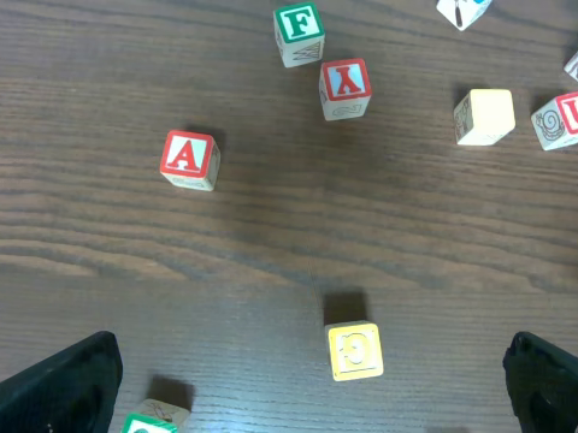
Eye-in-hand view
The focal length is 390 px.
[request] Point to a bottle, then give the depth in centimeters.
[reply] bottle not visible
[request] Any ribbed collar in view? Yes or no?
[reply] no
